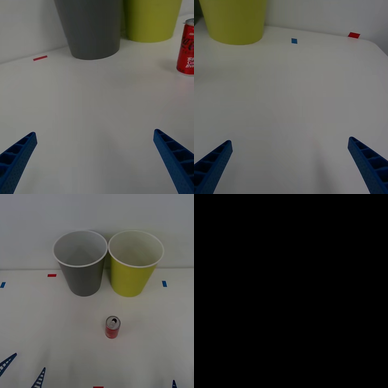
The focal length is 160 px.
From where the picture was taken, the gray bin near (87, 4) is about 34.9cm away.
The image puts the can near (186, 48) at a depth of 30.2cm.
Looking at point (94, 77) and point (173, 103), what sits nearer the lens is point (173, 103).
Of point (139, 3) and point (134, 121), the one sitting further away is point (139, 3).
